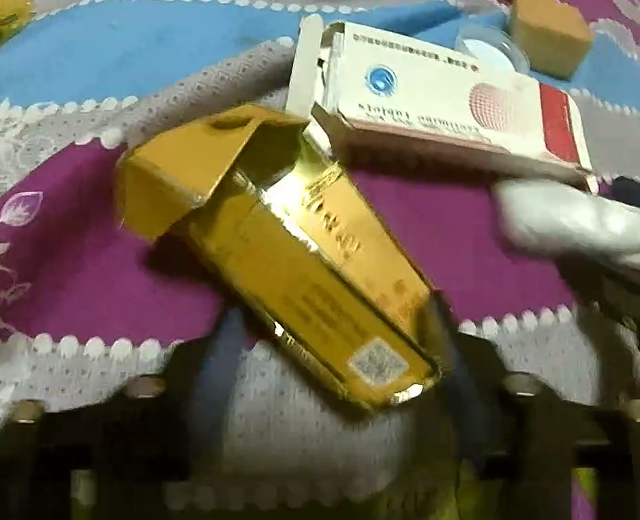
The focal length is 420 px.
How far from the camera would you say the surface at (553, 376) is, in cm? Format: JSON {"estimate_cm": 13}
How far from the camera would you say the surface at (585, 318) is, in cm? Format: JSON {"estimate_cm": 14}
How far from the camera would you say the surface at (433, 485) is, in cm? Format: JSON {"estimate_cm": 11}
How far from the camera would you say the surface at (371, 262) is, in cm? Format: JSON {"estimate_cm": 11}
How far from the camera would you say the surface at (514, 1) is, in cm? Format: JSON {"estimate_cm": 18}
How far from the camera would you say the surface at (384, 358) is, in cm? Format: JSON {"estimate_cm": 10}
